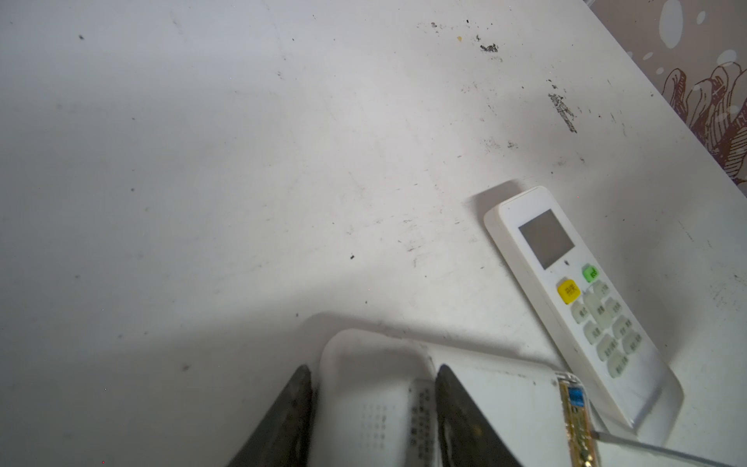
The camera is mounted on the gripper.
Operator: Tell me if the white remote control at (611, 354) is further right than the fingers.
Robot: Yes
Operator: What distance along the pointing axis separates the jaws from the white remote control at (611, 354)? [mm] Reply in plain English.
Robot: In the pointing direction, the distance still to close between the jaws and the white remote control at (611, 354) is 30 mm.
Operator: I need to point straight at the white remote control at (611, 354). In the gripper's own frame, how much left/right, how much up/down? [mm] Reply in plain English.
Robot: To line the gripper up with the white remote control at (611, 354) in its own frame, it should move 124 mm right and 27 mm down.
